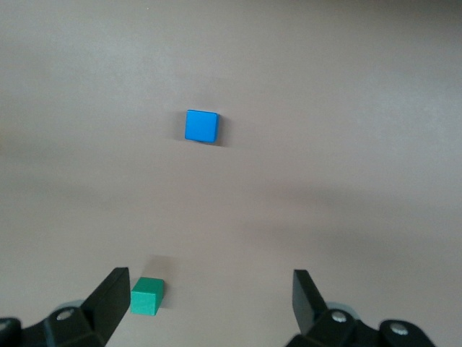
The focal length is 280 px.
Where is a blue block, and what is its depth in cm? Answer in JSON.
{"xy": [201, 122], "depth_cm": 46.2}
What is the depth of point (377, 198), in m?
0.529
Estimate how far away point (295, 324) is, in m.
0.589
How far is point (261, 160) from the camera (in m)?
0.522
